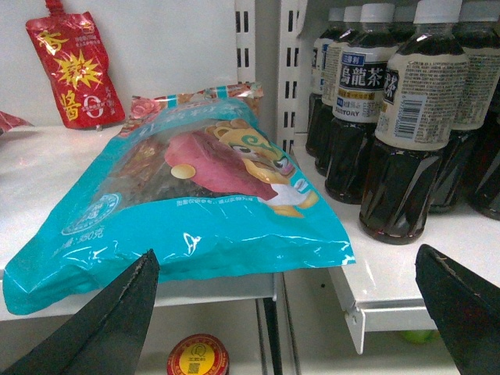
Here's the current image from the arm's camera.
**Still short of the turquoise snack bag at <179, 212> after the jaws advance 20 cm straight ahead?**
Nope

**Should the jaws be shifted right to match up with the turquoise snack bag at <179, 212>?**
Nope

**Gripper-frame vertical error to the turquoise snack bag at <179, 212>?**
4.1 cm down

